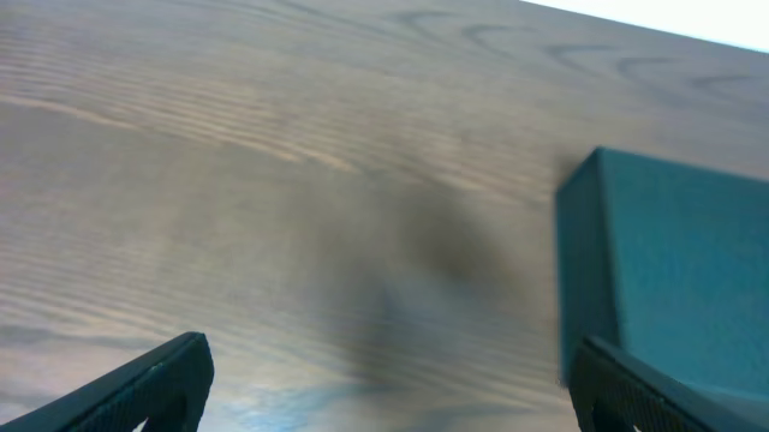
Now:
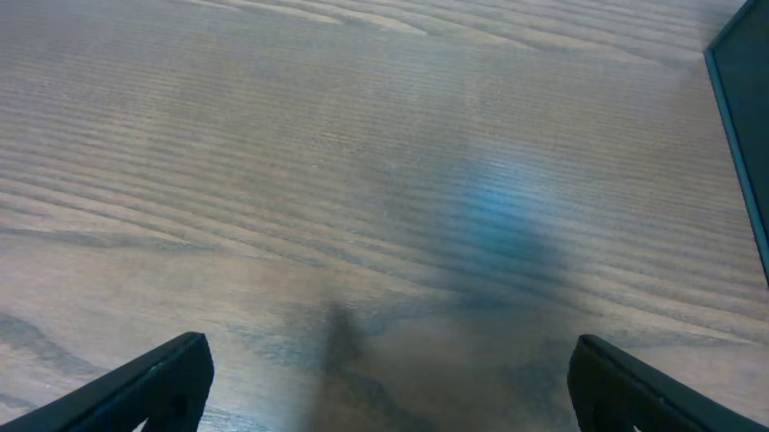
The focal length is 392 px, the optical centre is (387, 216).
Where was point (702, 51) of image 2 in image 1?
[551, 193]
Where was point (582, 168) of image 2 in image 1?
[459, 288]
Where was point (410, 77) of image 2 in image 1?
[349, 211]
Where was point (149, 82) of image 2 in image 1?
[155, 209]
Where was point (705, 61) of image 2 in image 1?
[552, 203]
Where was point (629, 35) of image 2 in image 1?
[506, 179]
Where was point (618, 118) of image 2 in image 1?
[488, 248]
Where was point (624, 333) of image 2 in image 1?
[470, 405]
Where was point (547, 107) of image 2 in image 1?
[442, 239]
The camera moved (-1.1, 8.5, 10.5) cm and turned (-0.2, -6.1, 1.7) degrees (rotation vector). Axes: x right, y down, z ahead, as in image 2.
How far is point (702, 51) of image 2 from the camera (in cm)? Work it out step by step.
In image 1: (551, 193)
Lens distortion: small
With the camera's turn undone = (551, 193) rotated by (0.2, 6.1, -1.7) degrees = (602, 185)
Disparity in y = 185 − 51 = 134 px
Pixels from centre = 185 − 216 = -31 px
Depth = (focal length × move down − pixels from centre × move ahead) / disparity = (392 × 8.5 − (-31) × 10.5) / 134 = (3332 − (-325.5)) / 134 = 3657.5 / 134 = 27.3 cm
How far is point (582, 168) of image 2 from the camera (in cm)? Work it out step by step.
In image 1: (459, 288)
Lens distortion: small
With the camera's turn undone = (459, 288) rotated by (0.2, 6.1, -1.7) degrees = (505, 286)
Disparity in y = 286 − 168 = 118 px
Pixels from centre = 286 − 216 = 70 px
Depth = (focal length × move down − pixels from centre × move ahead) / disparity = (392 × 8.5 − 70 × 10.5) / 118 = (3332 − 735) / 118 = 2597 / 118 = 22.0 cm
